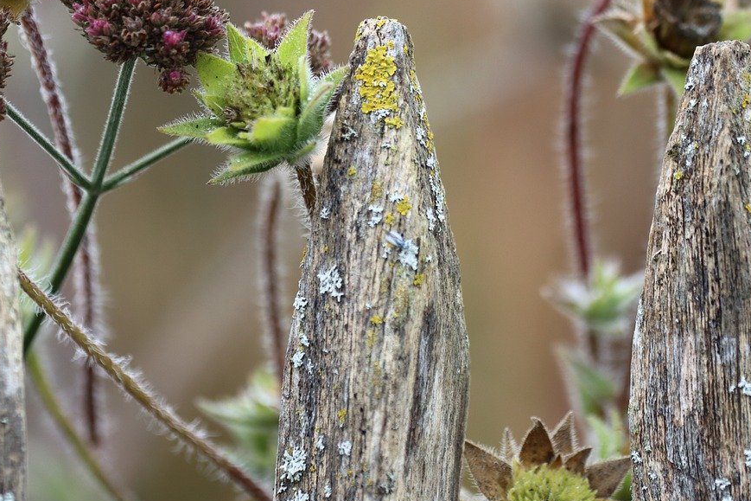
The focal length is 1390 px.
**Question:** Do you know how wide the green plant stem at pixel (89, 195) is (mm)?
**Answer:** 3 mm

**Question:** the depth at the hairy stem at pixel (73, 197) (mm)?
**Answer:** 315 mm

